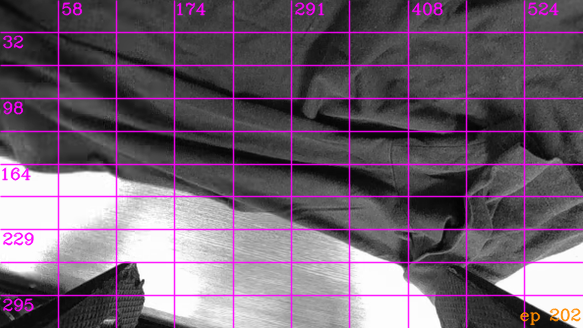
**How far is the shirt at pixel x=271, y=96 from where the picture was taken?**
Its depth is about 0.286 metres.

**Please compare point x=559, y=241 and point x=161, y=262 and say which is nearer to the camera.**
The closer one is point x=559, y=241.

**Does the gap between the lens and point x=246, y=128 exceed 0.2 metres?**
Yes

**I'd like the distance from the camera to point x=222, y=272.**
Its depth is about 0.374 metres.

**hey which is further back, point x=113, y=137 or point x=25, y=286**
The farther one is point x=25, y=286.

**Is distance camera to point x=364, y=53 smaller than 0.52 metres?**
Yes

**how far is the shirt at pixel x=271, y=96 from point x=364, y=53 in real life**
Best guess: 0.087 metres.

